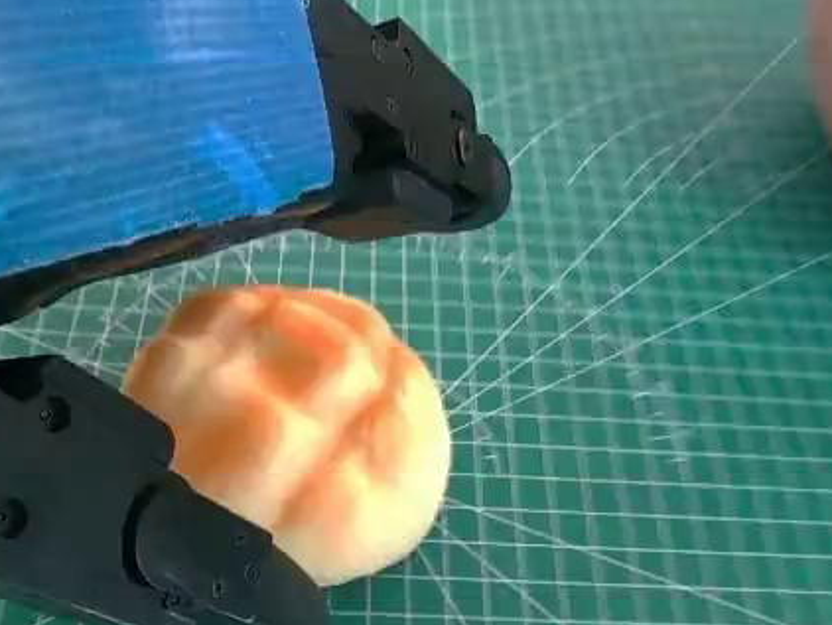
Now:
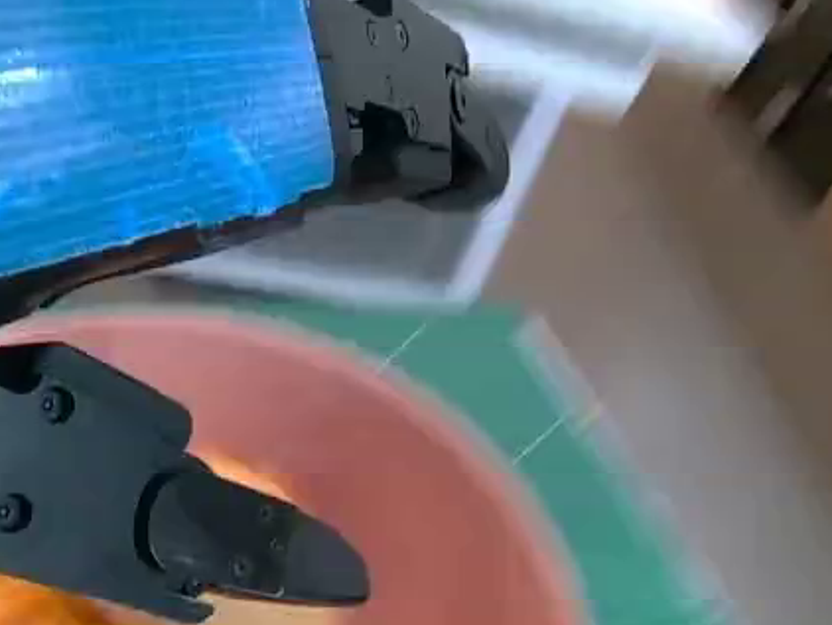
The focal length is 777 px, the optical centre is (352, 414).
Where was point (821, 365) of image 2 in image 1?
out of view
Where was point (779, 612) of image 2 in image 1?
out of view
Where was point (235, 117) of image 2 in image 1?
moved
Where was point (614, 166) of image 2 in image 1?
out of view
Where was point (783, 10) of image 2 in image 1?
out of view
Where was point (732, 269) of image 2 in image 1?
out of view
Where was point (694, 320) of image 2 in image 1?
out of view
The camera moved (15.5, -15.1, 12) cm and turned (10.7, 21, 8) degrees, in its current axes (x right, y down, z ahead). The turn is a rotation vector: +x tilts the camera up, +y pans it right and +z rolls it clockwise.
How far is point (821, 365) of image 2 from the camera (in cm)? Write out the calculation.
Same point in image 1: out of view, so can't triangulate
Depth by eye ≈ 188.2 cm
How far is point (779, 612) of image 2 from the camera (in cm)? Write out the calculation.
Same point in image 1: out of view, so can't triangulate
Depth by eye ≈ 131.1 cm
